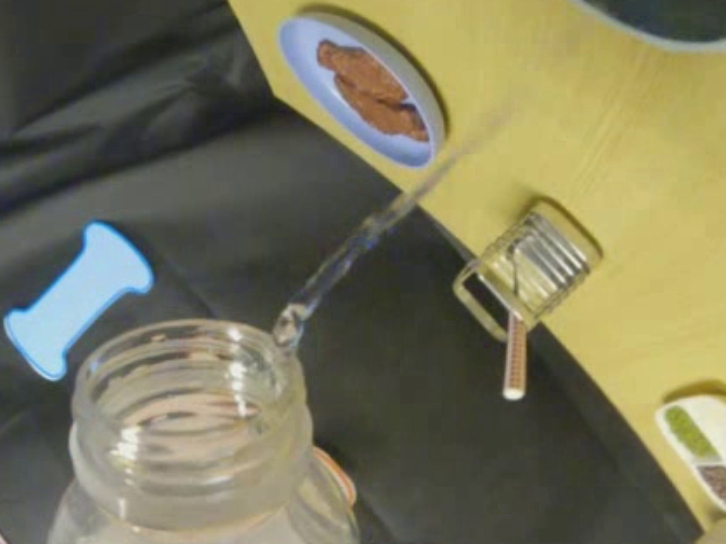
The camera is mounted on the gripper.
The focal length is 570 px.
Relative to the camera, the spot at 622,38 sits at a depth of 9.6 in.
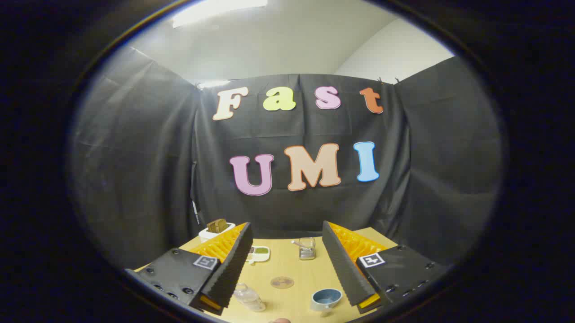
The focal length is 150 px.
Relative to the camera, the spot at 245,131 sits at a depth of 36.4 in.
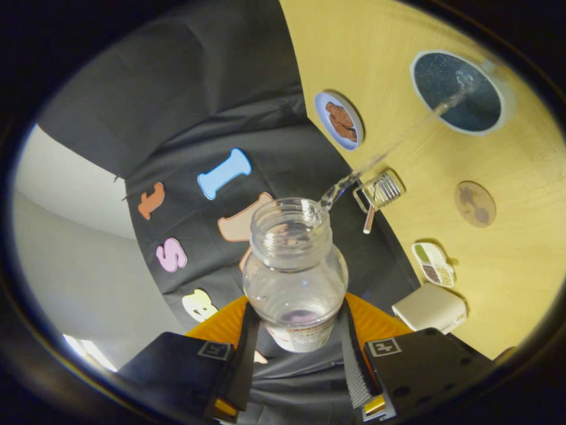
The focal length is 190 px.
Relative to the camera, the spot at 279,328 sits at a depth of 3.9 in.
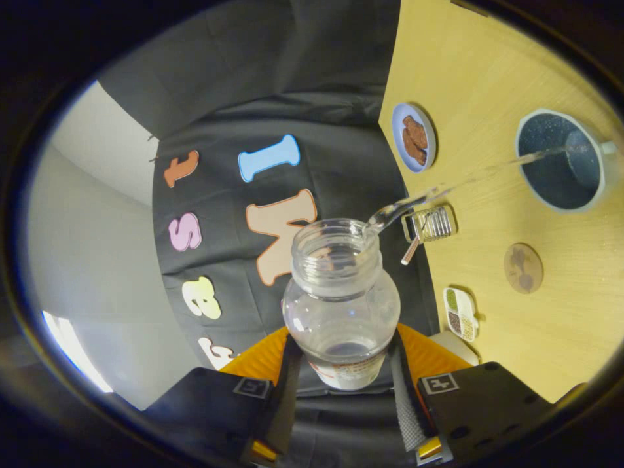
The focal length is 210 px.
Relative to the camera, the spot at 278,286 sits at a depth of 32.7 in.
